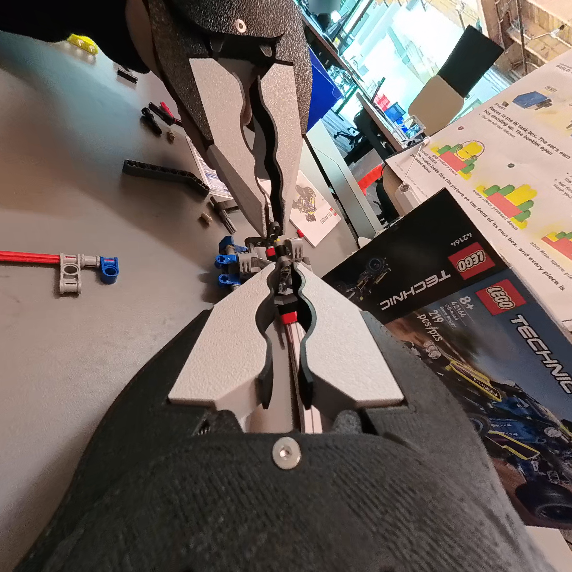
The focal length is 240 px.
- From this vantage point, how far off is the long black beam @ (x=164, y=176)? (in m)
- 0.196 m
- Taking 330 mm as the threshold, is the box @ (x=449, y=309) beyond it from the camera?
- nope
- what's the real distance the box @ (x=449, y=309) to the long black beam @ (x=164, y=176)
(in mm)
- 249 mm
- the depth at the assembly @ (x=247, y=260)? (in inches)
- 6.3 in
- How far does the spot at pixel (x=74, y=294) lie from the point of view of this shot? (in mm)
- 123 mm
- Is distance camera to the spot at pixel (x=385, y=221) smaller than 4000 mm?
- yep
